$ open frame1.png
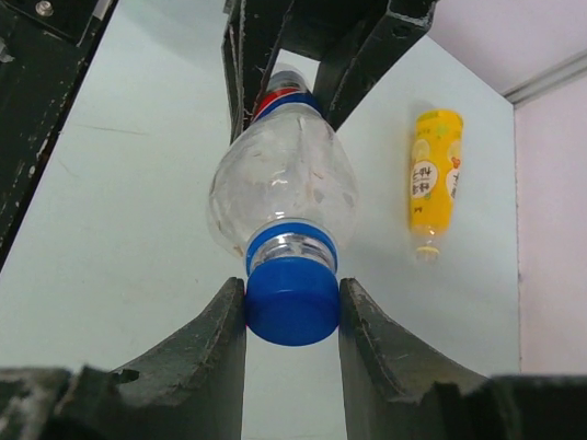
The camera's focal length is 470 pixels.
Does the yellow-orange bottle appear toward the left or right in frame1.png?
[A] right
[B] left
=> [A] right
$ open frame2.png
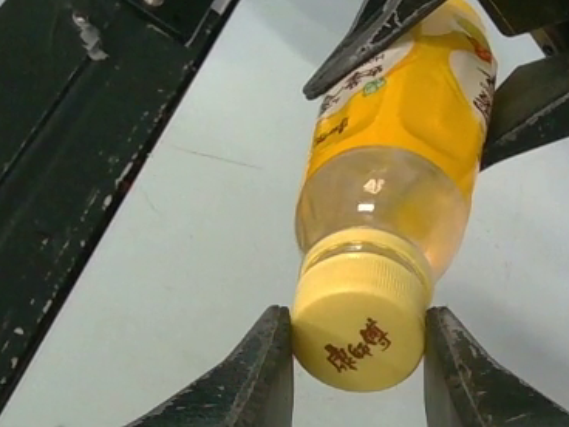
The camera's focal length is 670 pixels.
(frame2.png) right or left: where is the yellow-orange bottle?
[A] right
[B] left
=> [A] right
